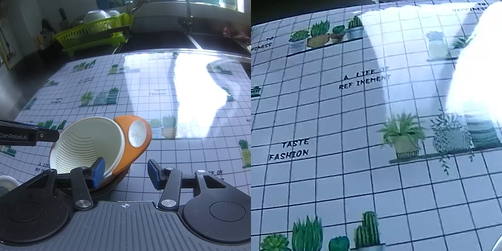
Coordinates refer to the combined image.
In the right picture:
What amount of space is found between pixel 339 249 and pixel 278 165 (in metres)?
0.107

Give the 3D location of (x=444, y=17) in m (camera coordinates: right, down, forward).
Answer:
(0.082, -0.144, 0.439)

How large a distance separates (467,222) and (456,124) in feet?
0.337

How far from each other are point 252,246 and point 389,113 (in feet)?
0.574

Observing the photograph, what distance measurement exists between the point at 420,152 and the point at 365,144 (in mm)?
52

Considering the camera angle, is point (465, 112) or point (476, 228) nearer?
point (476, 228)

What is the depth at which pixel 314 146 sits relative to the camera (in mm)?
325

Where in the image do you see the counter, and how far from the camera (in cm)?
(428,100), 34.4 cm

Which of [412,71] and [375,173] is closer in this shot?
[375,173]

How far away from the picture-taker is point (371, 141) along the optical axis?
1.045 ft

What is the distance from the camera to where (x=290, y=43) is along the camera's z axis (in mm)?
452

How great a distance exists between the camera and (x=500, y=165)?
0.919 feet

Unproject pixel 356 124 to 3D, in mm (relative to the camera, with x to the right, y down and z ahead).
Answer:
(-20, -1, 335)

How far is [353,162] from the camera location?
30.5cm

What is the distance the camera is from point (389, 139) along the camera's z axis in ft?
1.040

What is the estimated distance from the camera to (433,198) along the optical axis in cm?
26.8

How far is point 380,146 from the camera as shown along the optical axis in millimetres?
313

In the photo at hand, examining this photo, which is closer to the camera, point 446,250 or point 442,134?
point 446,250
